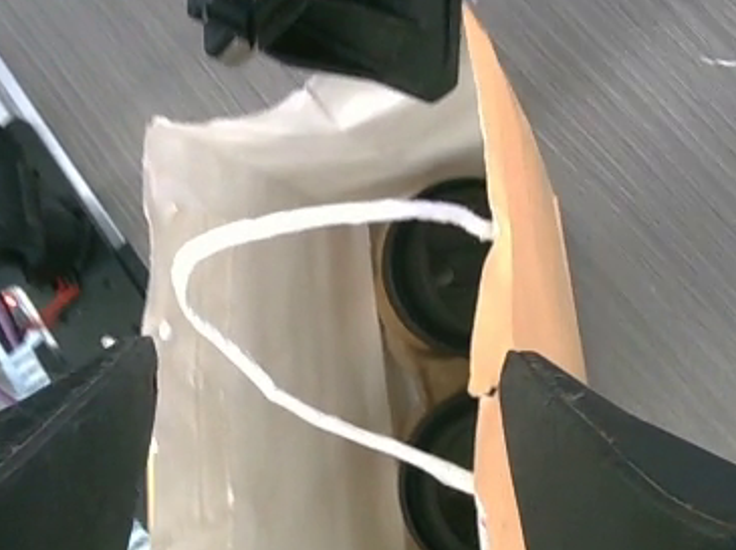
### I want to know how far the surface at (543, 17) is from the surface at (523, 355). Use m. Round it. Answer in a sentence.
That's roughly 0.42 m.

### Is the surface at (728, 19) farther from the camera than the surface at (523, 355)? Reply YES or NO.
YES

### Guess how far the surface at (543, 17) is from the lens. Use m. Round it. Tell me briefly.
About 0.51 m from the camera.

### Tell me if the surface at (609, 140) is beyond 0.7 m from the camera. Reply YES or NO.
NO

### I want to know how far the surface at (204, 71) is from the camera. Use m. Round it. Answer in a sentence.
I'd say 0.55 m.

